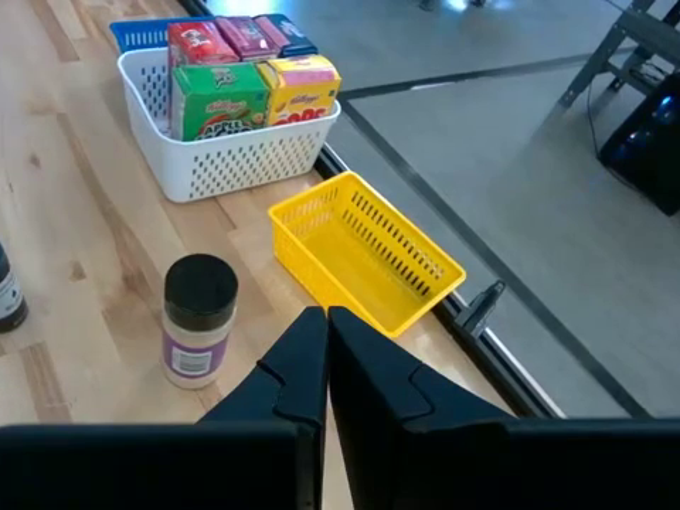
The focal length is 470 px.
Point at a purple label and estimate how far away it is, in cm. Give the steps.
Position in the image: (191, 361)
Edge pixels: (163, 354), (221, 358)
Size in the image = sqrt((221 - 163)^2 + (358 - 354)^2) = 58 px
Real size: about 4.0 cm
Distance = focal length * real size / size in the image = 470 * 4.0 / 58 = 32.4 cm
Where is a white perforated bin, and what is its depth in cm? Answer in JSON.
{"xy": [211, 167], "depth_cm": 42.5}
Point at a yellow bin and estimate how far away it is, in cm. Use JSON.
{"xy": [371, 268], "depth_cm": 45.5}
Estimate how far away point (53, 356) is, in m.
0.341
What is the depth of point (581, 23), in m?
3.532
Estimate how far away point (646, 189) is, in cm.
218.2
